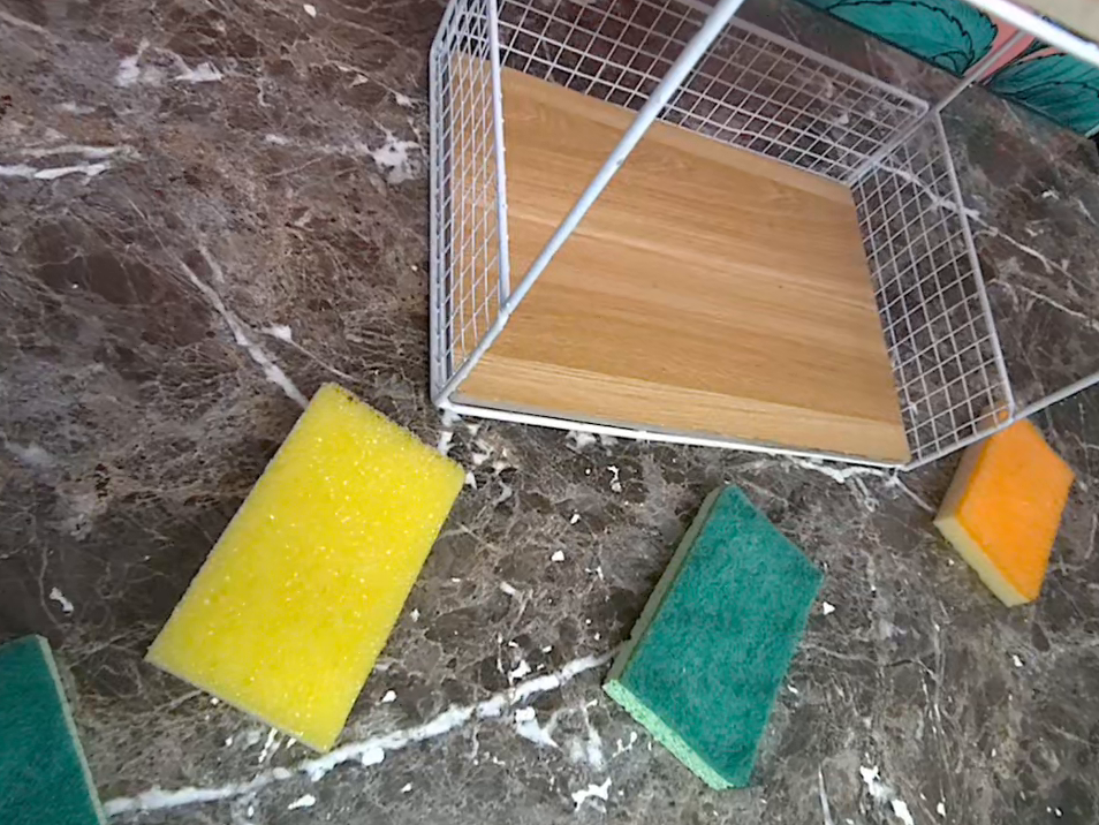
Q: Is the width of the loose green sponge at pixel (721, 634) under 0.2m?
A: Yes
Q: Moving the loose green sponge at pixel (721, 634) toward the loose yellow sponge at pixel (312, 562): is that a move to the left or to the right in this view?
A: Left
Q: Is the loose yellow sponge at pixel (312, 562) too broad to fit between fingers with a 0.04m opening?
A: Yes
